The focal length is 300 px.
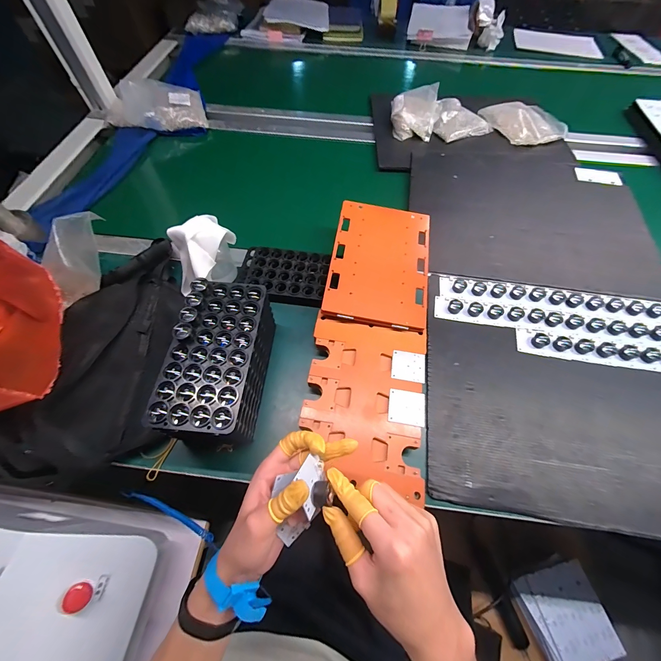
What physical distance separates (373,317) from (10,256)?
49.6cm

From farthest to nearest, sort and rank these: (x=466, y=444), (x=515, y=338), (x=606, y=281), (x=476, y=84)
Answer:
(x=476, y=84) → (x=606, y=281) → (x=515, y=338) → (x=466, y=444)

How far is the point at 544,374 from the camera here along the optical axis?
18.26 inches

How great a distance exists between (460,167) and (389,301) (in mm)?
448

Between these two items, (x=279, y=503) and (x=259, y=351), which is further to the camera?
(x=259, y=351)

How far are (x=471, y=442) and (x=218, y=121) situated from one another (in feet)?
3.036

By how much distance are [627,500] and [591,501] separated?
0.158ft

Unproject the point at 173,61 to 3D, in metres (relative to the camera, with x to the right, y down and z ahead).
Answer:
(-0.552, -0.946, 1.032)

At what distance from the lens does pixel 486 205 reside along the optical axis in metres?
0.634

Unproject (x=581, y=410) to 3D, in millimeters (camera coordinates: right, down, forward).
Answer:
(368, 116, 445)

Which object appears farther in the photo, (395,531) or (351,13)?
(351,13)

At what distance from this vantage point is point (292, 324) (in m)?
0.500

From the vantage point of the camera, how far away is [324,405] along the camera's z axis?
410 mm

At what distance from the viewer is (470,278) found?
1.772 feet

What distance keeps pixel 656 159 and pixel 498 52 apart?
69.1 centimetres

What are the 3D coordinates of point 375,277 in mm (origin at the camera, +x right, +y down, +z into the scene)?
(73, -86, 484)

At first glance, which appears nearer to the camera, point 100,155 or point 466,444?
point 466,444

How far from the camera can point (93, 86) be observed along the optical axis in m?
0.750

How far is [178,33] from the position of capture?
1000mm

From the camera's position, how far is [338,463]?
0.376 meters

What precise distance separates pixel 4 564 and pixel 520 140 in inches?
46.10

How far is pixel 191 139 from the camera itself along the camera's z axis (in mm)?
775

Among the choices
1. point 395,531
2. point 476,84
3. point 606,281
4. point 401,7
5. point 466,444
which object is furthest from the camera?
point 401,7
